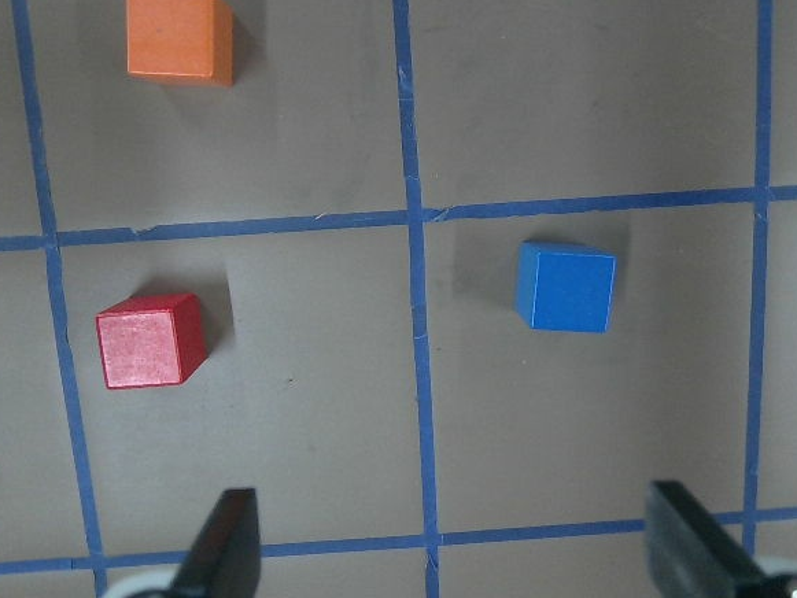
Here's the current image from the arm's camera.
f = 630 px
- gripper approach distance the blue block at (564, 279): 23cm.
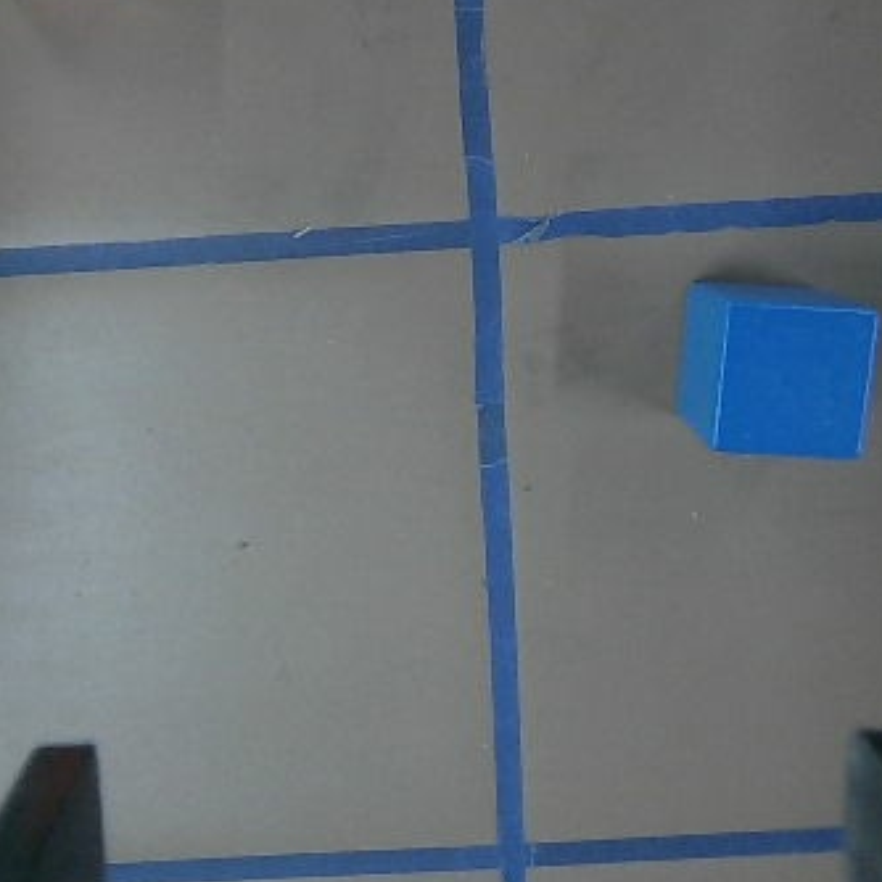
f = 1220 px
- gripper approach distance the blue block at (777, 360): 23cm.
